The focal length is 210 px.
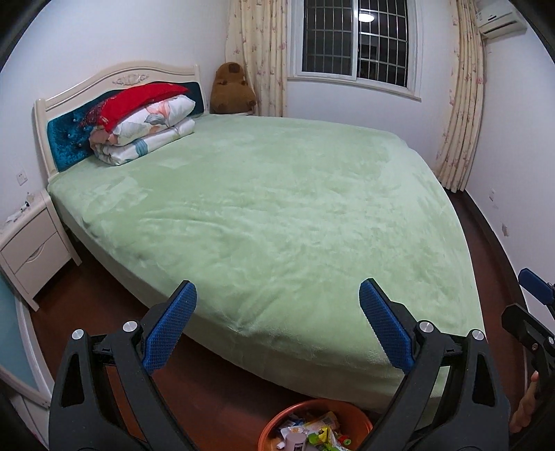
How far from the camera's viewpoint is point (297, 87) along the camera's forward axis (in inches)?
83.65

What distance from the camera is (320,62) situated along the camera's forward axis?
2.022 metres

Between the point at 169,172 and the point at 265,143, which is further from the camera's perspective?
the point at 265,143

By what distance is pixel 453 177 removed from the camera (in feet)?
5.729

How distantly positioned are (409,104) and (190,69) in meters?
2.359

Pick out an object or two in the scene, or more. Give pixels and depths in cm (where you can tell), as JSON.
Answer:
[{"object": "white nightstand", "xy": [31, 250]}, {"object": "orange bin", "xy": [278, 422]}, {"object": "red pillow", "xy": [137, 100], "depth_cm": 85.7}, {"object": "green cover", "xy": [278, 208], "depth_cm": 48.8}]

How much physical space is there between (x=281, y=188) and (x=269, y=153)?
0.346 meters

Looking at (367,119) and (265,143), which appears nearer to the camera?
(265,143)

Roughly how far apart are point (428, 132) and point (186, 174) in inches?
94.27

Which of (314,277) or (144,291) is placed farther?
(144,291)

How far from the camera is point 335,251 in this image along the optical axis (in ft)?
1.205

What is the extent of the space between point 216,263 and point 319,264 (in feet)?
0.560

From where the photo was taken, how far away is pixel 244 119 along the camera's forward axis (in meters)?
1.665

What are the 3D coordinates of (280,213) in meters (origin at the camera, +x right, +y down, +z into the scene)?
(0.004, -0.028, 0.471)

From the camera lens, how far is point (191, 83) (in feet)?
5.629

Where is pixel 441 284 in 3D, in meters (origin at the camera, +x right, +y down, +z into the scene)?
(0.293, 0.105, 0.291)

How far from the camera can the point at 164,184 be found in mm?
623

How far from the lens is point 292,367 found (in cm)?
29.1
